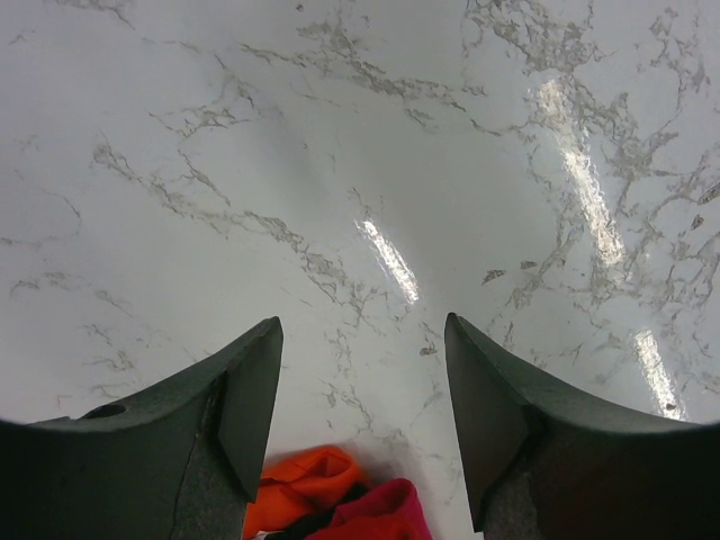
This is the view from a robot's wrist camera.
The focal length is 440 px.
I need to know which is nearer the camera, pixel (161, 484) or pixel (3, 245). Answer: pixel (161, 484)
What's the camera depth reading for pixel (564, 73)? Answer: 21.0 centimeters
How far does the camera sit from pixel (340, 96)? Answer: 21.7 centimeters
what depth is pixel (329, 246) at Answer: 24.9 centimeters
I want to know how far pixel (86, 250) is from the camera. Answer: 25.4 centimeters
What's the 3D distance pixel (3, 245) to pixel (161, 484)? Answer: 26.6 centimeters
